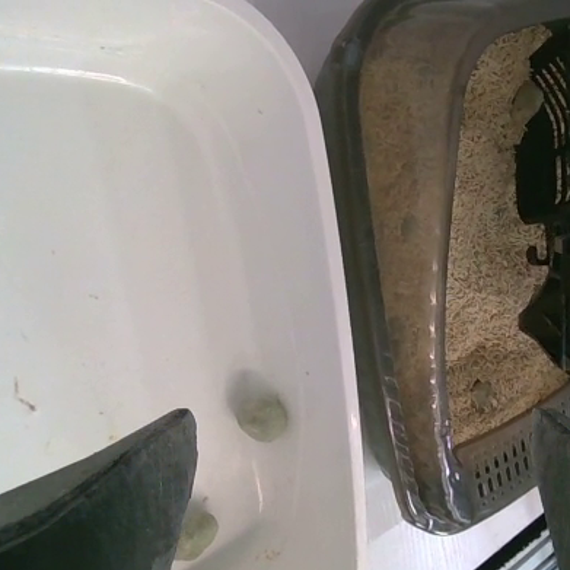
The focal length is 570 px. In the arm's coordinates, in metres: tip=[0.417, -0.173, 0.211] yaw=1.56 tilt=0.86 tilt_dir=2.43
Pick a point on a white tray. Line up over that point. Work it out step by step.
White tray: pixel (121, 247)
Going straight down, the gripper lands at: (146, 312)
Offset right in the image ≈ -0.009 m
Offset up in the image ≈ 0.035 m
Image right, in the arm's axes = (cos(yaw), sin(yaw)) = (cos(1.56), sin(1.56)) = (0.011, 1.000)
Image up, in the arm's axes = (-sin(yaw), cos(yaw)) = (-1.000, 0.011)
Move = offset right × image right + offset up × image up = -0.009 × (0.011, 1.000) + 0.035 × (-1.000, 0.011) = (-0.035, -0.009) m
Target = tip + move = (0.417, -0.173) + (-0.035, -0.009) = (0.382, -0.182) m
Distance to move = √((-0.035)² + (-0.009)²) = 0.036 m
Lined up before the move (within 0.02 m)? 0.036 ≥ 0.02, so no
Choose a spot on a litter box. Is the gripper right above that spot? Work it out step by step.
Litter box: pixel (400, 69)
Going straight down, the gripper lands at: (146, 312)
Offset right in the image ≈ 0.102 m
Offset up in the image ≈ 0.115 m
Image right, in the arm's axes = (cos(yaw), sin(yaw)) = (cos(1.56), sin(1.56)) = (0.011, 1.000)
Image up, in the arm's axes = (-sin(yaw), cos(yaw)) = (-1.000, 0.011)
Move = offset right × image right + offset up × image up = 0.102 × (0.011, 1.000) + 0.115 × (-1.000, 0.011) = (-0.114, 0.103) m
Target = tip + move = (0.417, -0.173) + (-0.114, 0.103) = (0.303, -0.070) m
Distance to move = √((-0.114)² + 0.103²) = 0.154 m
Lined up (within 0.02 m)? 0.154 ≥ 0.02, so no
